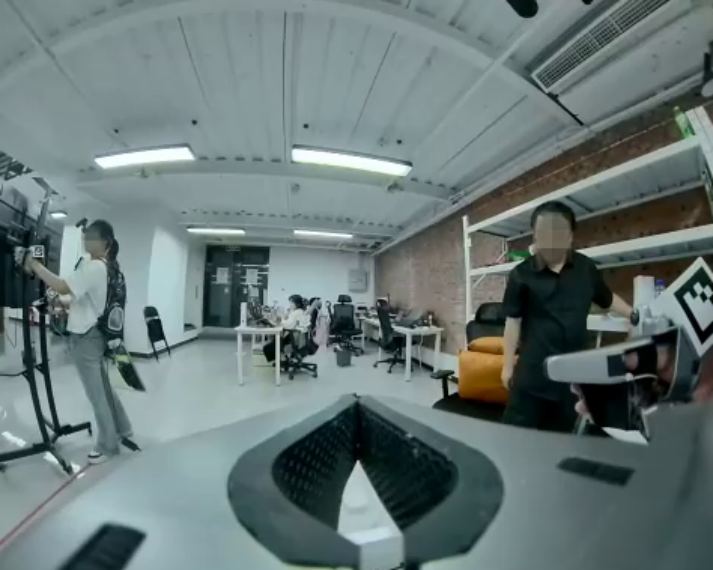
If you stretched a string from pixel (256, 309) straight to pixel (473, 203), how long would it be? 10.6 ft.
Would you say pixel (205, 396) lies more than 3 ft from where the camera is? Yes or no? Yes.
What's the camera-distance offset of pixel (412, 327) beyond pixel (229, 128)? 4.8 ft.
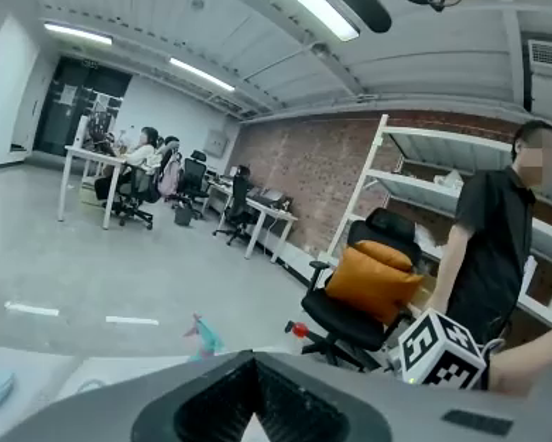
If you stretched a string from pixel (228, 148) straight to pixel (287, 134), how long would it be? 6.2 ft.
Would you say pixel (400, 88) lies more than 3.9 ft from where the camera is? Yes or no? Yes.
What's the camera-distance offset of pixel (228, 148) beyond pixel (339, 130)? 7.0 ft.
